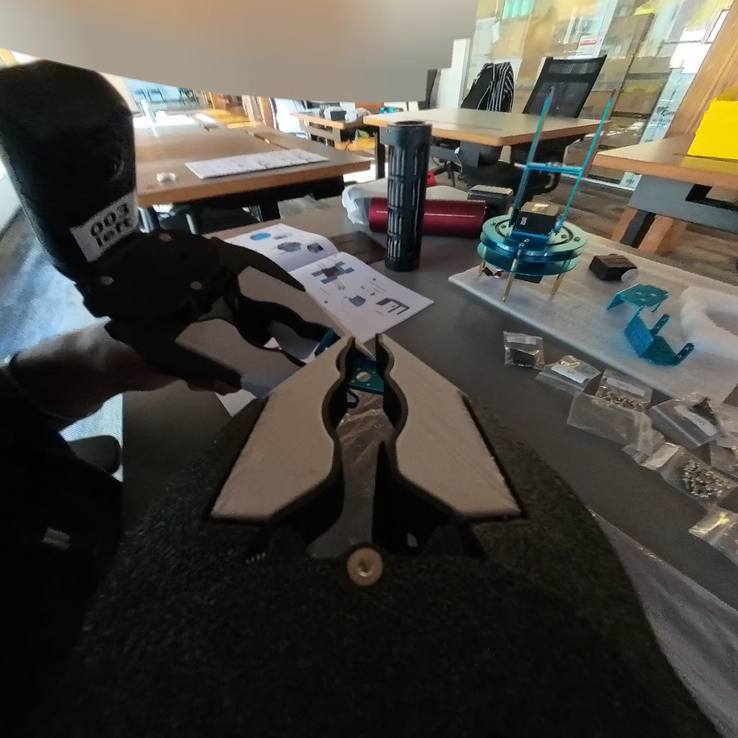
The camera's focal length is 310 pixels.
What's the length of the vector from the surface at (667, 14) to the surface at (723, 114)?

342.9 cm

Can you estimate how far the surface at (156, 122) is from the surface at (561, 81)?

332.8 cm

Compute the depth difference, the surface at (723, 114) minus the surface at (14, 164).

75.9 cm

How far from the surface at (14, 164) is the surface at (277, 428)?

14.3 cm

Can you tell how far the surface at (667, 14) is from the camera?

271.8 cm

